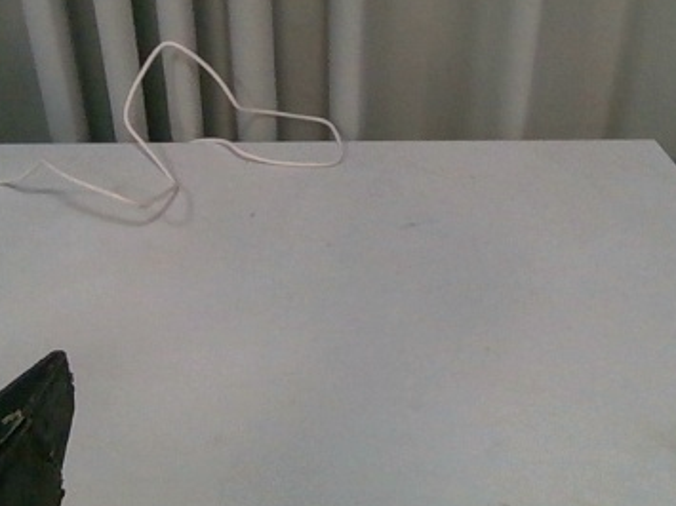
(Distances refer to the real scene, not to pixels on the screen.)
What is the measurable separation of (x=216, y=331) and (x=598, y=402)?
19.5 cm

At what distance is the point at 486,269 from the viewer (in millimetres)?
460

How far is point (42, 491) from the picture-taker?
90 mm

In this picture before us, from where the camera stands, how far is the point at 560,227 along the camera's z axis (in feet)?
1.64

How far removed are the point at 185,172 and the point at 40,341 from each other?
0.19 metres

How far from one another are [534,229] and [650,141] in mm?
179

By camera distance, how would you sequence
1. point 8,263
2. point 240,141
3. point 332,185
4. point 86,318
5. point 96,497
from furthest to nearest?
point 240,141
point 332,185
point 8,263
point 86,318
point 96,497

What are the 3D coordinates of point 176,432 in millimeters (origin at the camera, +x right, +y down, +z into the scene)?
(-74, 82, 350)

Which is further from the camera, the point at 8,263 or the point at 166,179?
the point at 166,179

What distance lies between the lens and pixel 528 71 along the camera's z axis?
0.59 metres

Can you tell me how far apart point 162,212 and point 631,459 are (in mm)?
319

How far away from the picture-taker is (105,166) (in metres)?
0.56

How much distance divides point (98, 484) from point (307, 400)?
0.334ft

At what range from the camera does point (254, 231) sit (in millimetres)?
489

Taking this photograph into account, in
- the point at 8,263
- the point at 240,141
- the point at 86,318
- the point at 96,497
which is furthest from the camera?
the point at 240,141

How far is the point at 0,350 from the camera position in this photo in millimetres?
392

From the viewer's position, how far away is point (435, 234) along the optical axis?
0.49m

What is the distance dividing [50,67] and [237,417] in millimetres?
369

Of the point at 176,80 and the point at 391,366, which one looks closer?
the point at 391,366

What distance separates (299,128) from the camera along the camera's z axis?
2.014 ft

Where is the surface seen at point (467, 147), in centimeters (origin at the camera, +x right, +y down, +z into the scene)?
(10.1, -8.3, 59.5)

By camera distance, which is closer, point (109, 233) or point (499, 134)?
point (109, 233)

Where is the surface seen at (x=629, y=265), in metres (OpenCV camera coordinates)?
(0.175, 0.007, 0.465)
